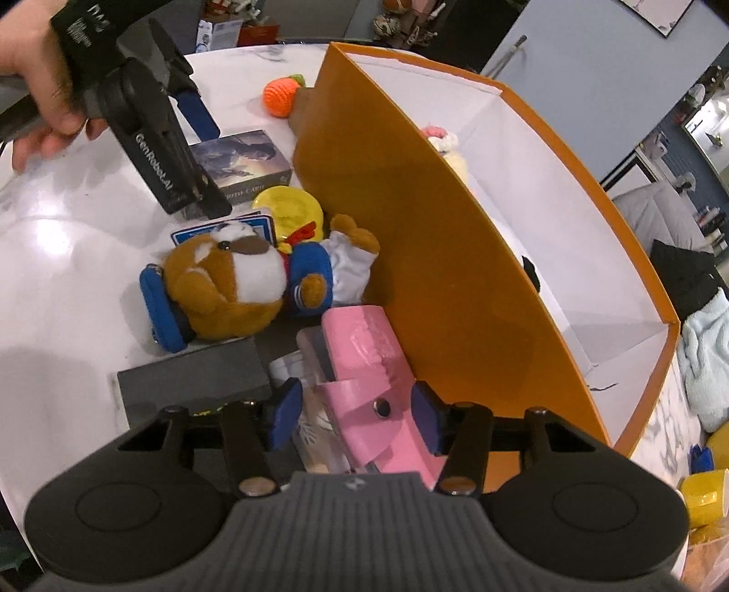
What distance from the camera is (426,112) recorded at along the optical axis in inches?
10.81

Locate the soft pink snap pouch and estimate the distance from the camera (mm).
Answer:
(369,387), 148 mm

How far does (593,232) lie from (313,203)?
262mm

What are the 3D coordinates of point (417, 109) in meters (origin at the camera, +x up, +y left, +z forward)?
(0.176, -0.051, 0.263)

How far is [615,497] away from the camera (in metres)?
0.043

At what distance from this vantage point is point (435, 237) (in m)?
0.157

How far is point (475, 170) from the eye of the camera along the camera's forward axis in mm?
368

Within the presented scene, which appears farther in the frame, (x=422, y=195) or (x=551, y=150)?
(x=551, y=150)

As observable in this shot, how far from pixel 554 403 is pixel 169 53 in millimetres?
295

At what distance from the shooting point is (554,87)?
51.55 inches

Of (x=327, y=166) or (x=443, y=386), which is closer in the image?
(x=443, y=386)

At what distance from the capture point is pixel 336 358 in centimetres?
14.6

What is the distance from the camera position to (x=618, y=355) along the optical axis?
0.834 feet

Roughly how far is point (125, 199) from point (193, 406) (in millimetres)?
178

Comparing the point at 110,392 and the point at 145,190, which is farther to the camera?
the point at 145,190

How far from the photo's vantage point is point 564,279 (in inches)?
12.13

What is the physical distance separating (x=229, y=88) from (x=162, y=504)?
0.401 metres

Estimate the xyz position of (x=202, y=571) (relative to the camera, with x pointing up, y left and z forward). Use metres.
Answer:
(-0.036, 0.021, 0.033)
